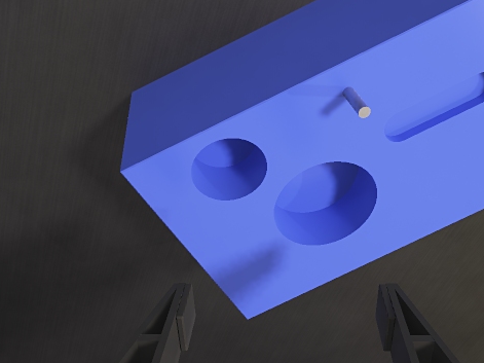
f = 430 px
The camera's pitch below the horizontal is 52°.
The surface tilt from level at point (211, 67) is 90°.
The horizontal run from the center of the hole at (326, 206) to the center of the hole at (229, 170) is 0.05 meters.
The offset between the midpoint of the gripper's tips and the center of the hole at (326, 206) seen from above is 0.03 meters.
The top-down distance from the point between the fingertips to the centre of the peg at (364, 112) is 0.06 meters.
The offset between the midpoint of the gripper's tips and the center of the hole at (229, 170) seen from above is 0.03 meters.
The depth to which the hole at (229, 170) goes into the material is 0.02 meters.
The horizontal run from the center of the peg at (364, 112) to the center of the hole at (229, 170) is 0.05 meters.
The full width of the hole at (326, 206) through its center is 0.05 meters.
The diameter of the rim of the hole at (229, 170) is 0.03 meters.
